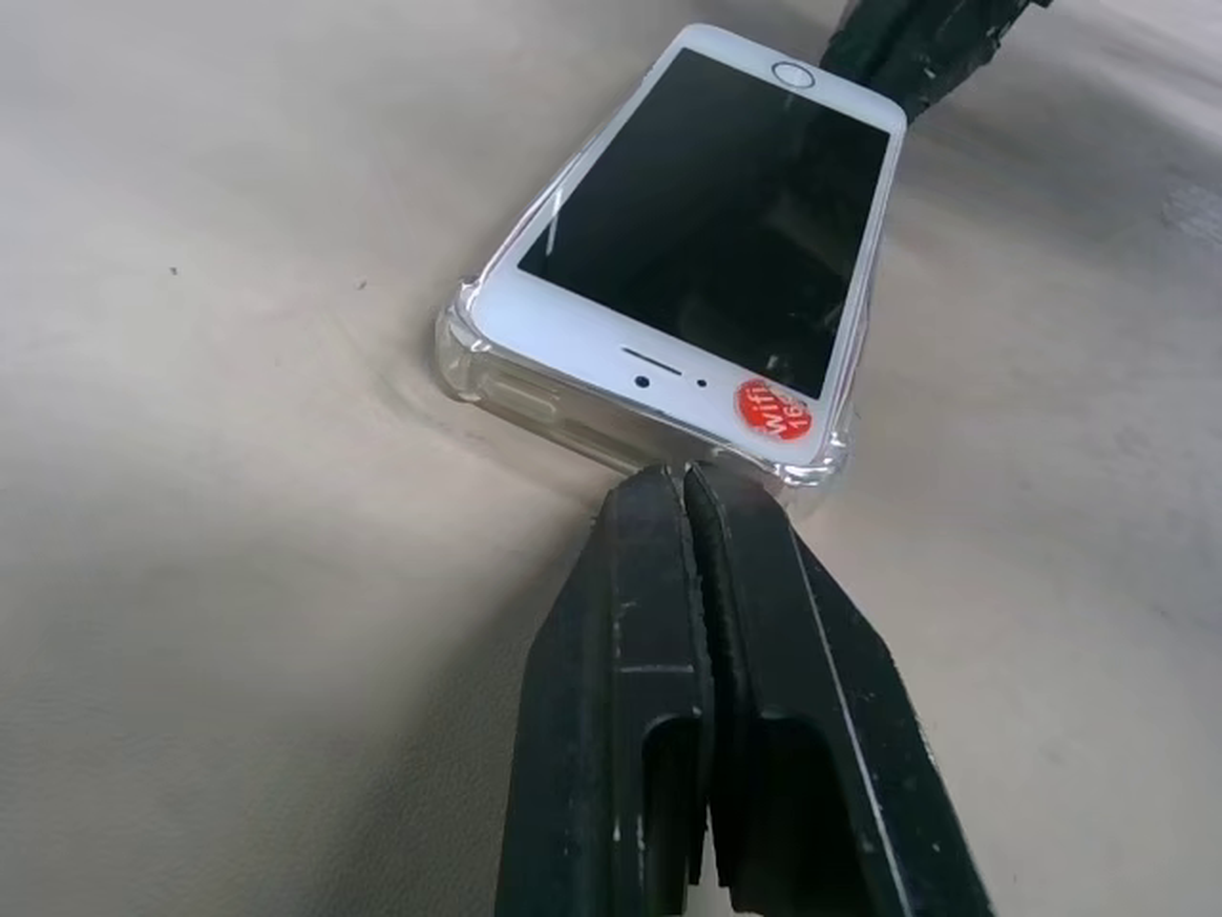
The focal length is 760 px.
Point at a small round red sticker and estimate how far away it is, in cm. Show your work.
Position in the image: (770, 411)
Opposite edges: (738, 393), (806, 432)
Size in pixels = sqrt((806 - 738)**2 + (432 - 393)**2) = 78 px
True size ~ 1.2 cm
Depth = focal length * true size / size in pixels = 760 * 1.2 / 78 = 11.7 cm
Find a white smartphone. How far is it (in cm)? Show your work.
Position in the image: (711, 304)
Opposite edges: (564, 172), (868, 296)
Size in pixels = sqrt((868 - 564)**2 + (296 - 172)**2) = 328 px
True size ~ 5.7 cm
Depth = focal length * true size / size in pixels = 760 * 5.7 / 328 = 13.2 cm
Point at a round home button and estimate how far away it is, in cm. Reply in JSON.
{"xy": [791, 75], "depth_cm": 17.5}
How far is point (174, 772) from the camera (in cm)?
7.6
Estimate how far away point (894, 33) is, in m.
0.180
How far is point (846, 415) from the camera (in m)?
0.118
